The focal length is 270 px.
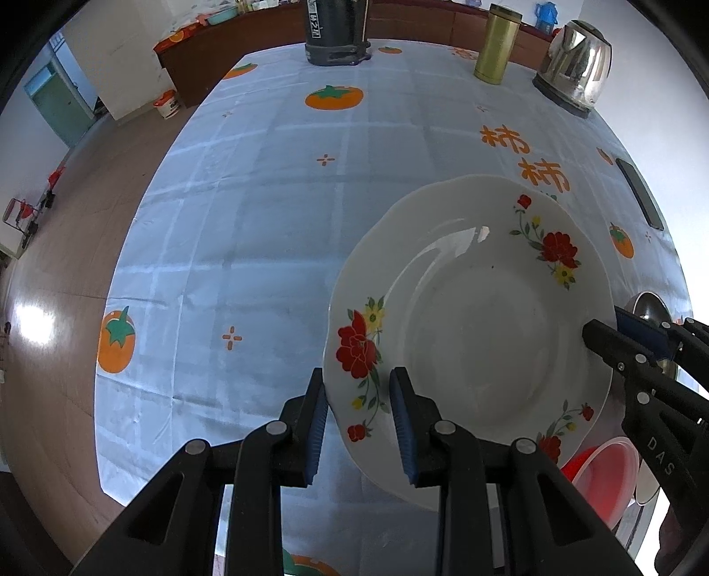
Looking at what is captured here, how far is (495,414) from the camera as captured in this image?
13.1 cm

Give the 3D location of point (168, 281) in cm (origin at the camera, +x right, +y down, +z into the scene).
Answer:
(-20.6, -2.6, 24.4)

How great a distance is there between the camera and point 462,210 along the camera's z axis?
0.119 m

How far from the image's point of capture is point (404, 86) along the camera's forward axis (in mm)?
334

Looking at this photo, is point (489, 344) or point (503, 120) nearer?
point (489, 344)

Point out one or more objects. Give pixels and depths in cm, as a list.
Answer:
- white flowered plate (479, 328): 13.5 cm
- bench (266, 213): 26.1 cm

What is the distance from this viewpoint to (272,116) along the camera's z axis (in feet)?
1.045

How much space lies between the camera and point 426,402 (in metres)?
0.093

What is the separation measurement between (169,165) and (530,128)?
0.575 meters

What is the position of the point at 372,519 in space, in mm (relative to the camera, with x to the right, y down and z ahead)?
(13, 176, 173)

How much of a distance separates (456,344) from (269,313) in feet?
0.523

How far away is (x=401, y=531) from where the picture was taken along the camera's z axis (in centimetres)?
16.8

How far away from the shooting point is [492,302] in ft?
0.442

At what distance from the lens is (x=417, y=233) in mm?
118

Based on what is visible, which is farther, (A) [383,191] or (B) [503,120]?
(B) [503,120]

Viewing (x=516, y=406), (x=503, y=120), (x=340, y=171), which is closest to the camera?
(x=516, y=406)

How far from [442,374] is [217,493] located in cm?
11.6

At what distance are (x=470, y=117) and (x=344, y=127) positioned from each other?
0.188 m
